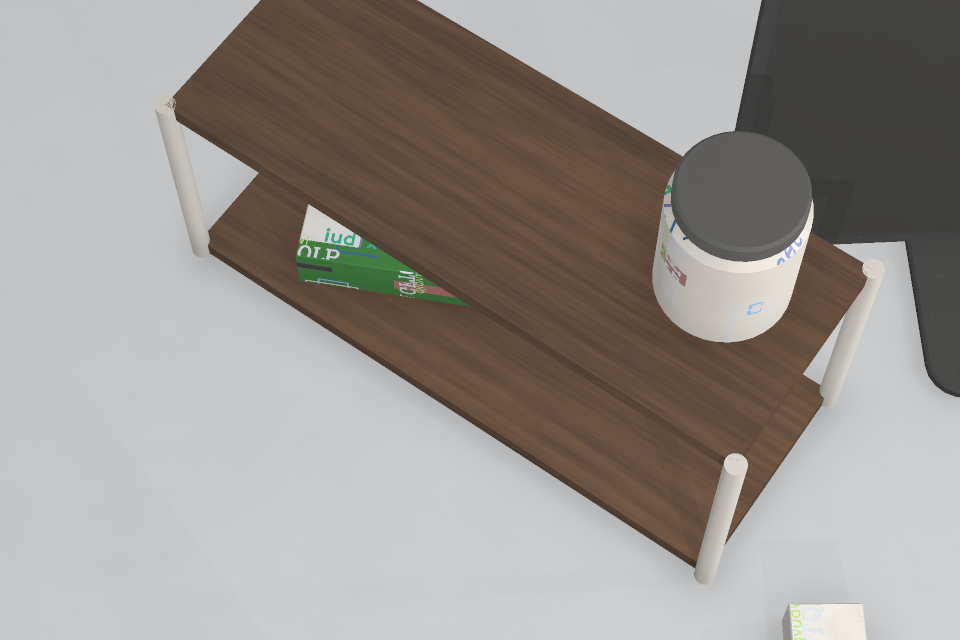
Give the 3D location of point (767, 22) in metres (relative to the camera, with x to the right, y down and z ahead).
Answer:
(0.159, -0.164, 1.140)

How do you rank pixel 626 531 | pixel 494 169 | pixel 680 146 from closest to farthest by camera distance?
pixel 494 169 → pixel 626 531 → pixel 680 146

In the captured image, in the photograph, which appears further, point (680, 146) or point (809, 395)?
point (680, 146)

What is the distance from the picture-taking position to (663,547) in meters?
1.37

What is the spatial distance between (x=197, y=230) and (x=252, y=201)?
57 millimetres

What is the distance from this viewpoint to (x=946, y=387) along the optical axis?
4.631 feet

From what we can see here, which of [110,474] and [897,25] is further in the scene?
[110,474]

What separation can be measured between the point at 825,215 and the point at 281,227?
38.6cm

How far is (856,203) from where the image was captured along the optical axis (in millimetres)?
1328

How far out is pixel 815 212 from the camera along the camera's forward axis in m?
1.34

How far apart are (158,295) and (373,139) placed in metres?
0.25

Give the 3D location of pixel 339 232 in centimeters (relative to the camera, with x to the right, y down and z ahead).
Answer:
(-9.7, -6.0, 141.9)

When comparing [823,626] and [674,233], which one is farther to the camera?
[823,626]

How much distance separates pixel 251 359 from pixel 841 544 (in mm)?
421

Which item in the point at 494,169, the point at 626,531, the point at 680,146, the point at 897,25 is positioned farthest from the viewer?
the point at 680,146

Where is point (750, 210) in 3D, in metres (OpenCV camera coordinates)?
(0.149, -0.060, 1.135)

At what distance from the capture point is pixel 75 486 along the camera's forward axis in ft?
4.56

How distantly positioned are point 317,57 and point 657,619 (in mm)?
425

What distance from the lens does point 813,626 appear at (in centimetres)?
130.8

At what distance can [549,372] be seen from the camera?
1413 mm

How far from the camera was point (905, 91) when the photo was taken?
121.0cm

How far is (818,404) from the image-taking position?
55.19 inches

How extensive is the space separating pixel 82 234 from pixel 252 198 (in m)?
0.12
